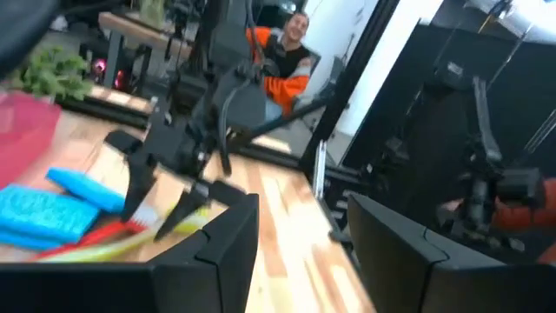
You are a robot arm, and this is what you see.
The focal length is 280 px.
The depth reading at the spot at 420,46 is 255.8 centimetres.
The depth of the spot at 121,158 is 52.3 centimetres.
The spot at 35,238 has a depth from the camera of 31.5 centimetres.
